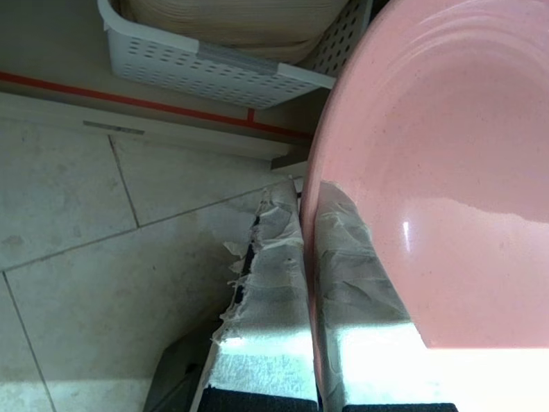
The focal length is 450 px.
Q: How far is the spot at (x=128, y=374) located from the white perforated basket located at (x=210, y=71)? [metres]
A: ~0.444 m
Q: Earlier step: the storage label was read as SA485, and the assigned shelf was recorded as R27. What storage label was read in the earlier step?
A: The storage label was read as SA485.
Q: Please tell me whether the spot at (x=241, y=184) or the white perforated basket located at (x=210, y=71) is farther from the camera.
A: the spot at (x=241, y=184)
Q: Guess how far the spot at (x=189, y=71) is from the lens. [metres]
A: ~0.479 m
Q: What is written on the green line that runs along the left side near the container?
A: The line is red, with no visible writing.
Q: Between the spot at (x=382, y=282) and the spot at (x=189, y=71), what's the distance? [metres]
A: ~0.434 m
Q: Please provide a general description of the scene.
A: Two gripper jaws wrapped in worn, translucent tape are positioned at the rim of a smooth, rounded pink object. A white container with holes in its sides stands near the top of the view, and the floor is covered with pale tiles. Bright light falls across the lower part of the scene.
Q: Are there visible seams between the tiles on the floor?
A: Yes, dark seams are visible between the floor tiles.
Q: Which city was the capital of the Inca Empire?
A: The capital of the Inca Empire was Cusco.
